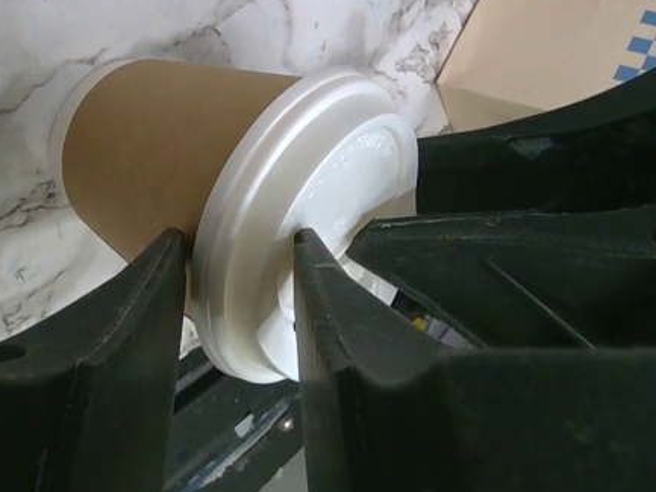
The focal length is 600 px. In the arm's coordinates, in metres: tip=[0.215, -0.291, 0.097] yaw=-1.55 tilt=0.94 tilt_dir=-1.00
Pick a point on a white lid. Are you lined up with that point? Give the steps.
White lid: pixel (324, 162)
Going straight down, the gripper lands at: (85, 171)
Gap right in the image ~ 0.015 m
Gap up in the image ~ 0.022 m
Image right, in the arm's axes = (cos(yaw), sin(yaw)) = (cos(-1.55), sin(-1.55)) = (0.021, -1.000)
Image up, in the arm's axes = (-sin(yaw), cos(yaw)) = (1.000, 0.021)
Move = gap right * image right + gap up * image up = 0.015 * (0.021, -1.000) + 0.022 * (1.000, 0.021) = (0.022, -0.015) m
Target = tip + move = (0.215, -0.291) + (0.022, -0.015) = (0.237, -0.306) m
Distance to move = sqrt(0.022**2 + (-0.015)**2) = 0.027 m
Lined up (within 0.02 m)? 0.027 >= 0.02, so no
